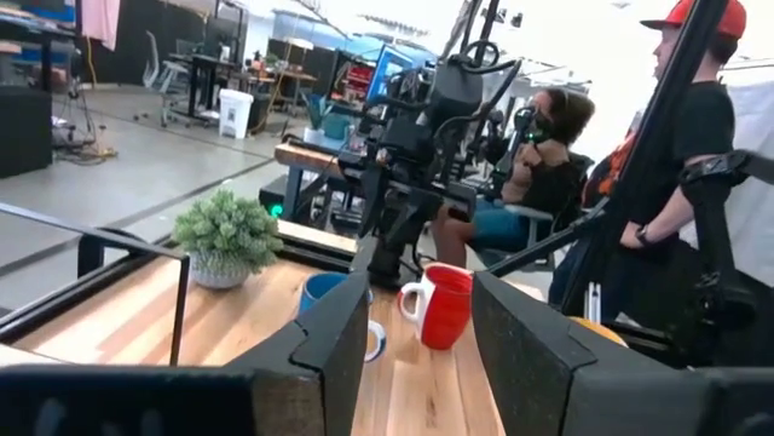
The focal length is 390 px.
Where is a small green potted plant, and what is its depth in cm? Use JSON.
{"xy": [226, 231], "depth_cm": 53.4}
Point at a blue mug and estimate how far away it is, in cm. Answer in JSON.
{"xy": [312, 285], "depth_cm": 48.8}
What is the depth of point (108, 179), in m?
3.10
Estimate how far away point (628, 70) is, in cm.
411.8
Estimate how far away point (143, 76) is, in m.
4.93
